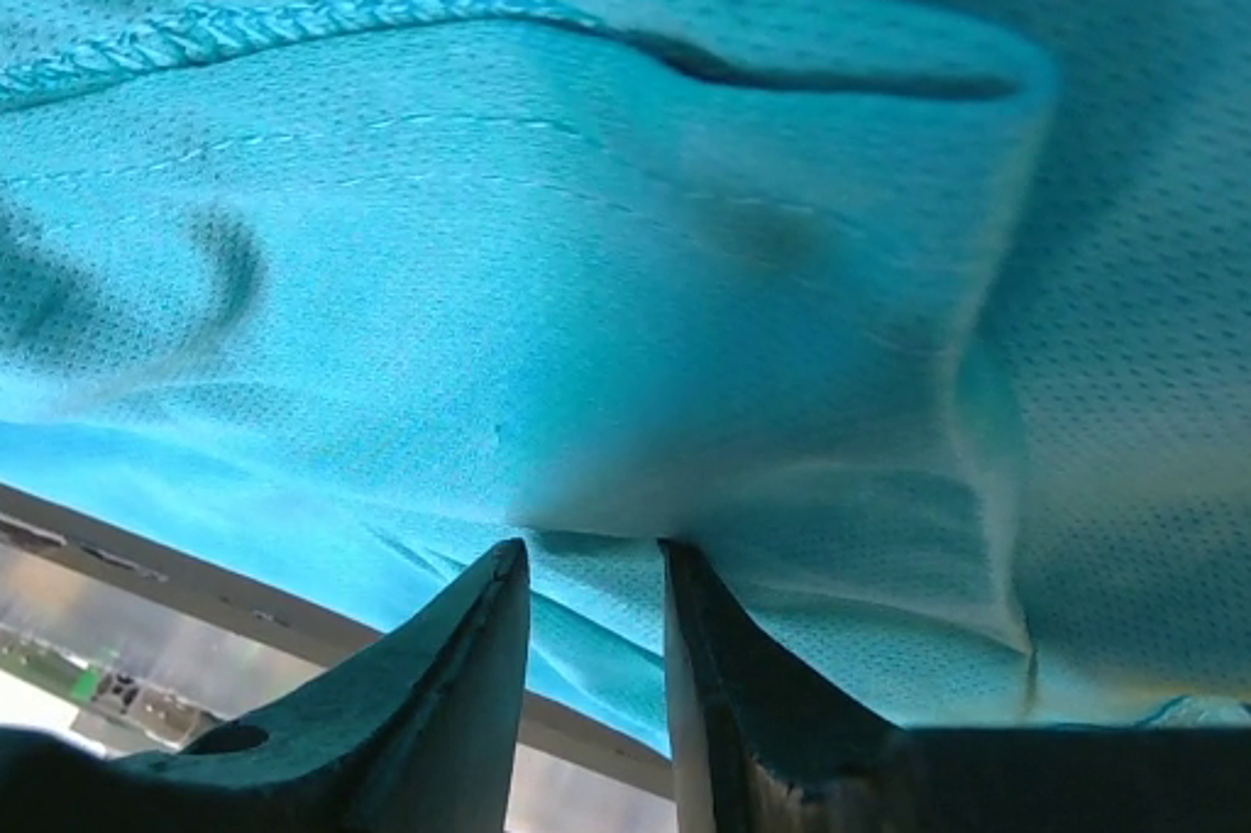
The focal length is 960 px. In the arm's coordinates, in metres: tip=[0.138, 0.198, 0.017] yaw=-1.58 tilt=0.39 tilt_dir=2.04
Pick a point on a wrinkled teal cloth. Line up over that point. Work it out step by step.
Wrinkled teal cloth: at (888, 233)
Spot straight below the gripper: (593, 561)
Gap right in the image: about 0.027 m
Gap up in the image: about 0.076 m
Image right, in the arm's axes = (cos(yaw), sin(yaw)) = (cos(-1.58), sin(-1.58)) = (-0.009, -1.000)
Image up, in the arm's axes = (-sin(yaw), cos(yaw)) = (1.000, -0.009)
Move = gap right * image right + gap up * image up = 0.027 * (-0.009, -1.000) + 0.076 * (1.000, -0.009) = (0.076, -0.028) m
Target = tip + move = (0.138, 0.198) + (0.076, -0.028) = (0.214, 0.170) m
Length of the move = sqrt(0.076^2 + (-0.028)^2) = 0.081 m
Lined up before the move (within 0.02 m)? 0.081 >= 0.02, so no
